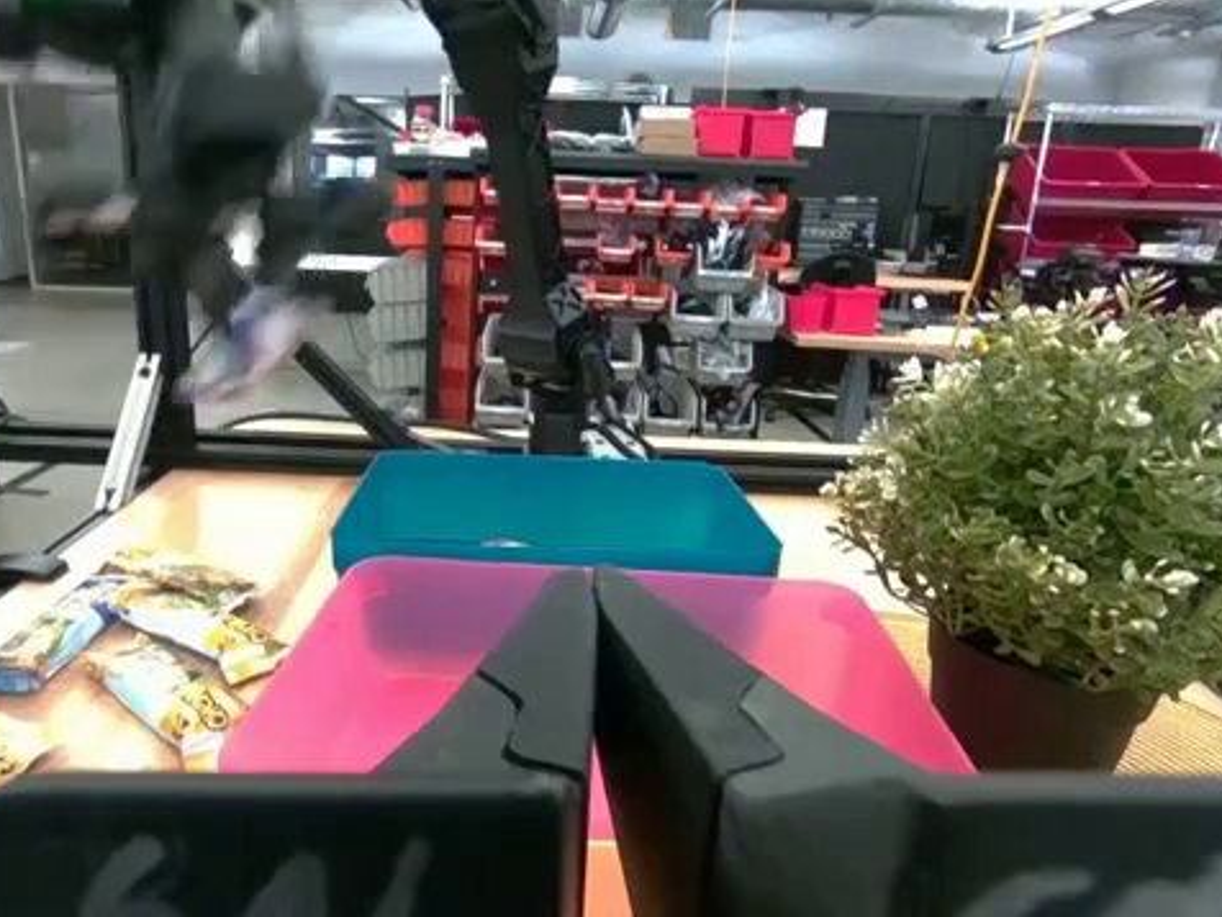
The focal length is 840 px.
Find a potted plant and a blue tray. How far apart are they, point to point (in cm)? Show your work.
Potted plant: pixel (1079, 491), depth ≈ 28.8 cm
Blue tray: pixel (468, 507), depth ≈ 63.6 cm
Offset across the image ≈ 23.0 cm
Depth offset = 63.6 - 28.8 = 34.8 cm
Straight-line distance = √(offset across the image² + depth offset²) = √(23.0² + 34.8²) = 41.7 cm
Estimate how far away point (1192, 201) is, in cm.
333.8
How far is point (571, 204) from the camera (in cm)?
231.5
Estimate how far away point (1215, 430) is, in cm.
26.4
